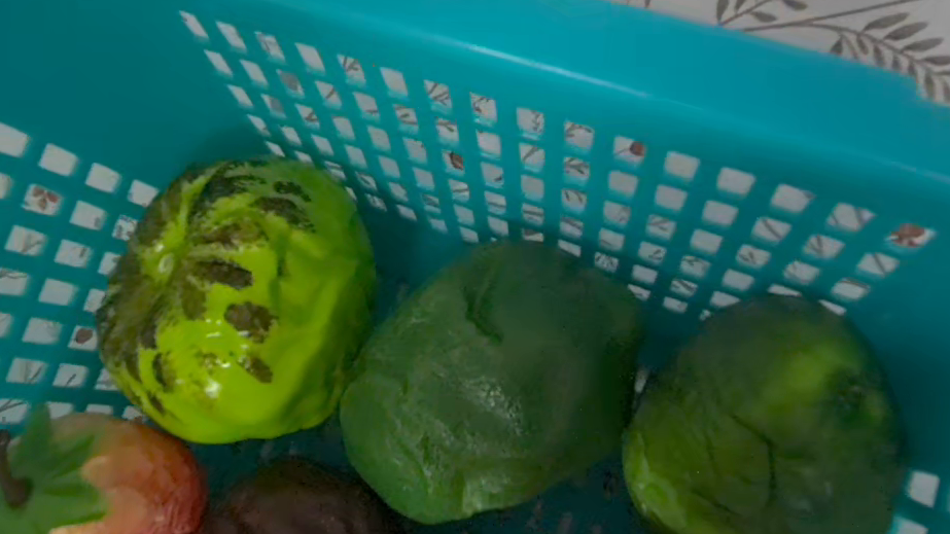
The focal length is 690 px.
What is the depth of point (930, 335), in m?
0.149
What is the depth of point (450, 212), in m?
0.202
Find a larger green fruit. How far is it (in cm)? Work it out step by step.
Location: (235, 314)
Edges: (126, 251), (358, 348)
Size in pixels = √((358 - 126)² + (348 - 251)²) = 251 px
Actual size ≈ 6.5 cm
Depth = focal length · actual size / size in pixels = 690 · 6.5 / 251 = 17.9 cm
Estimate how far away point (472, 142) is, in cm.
16.0
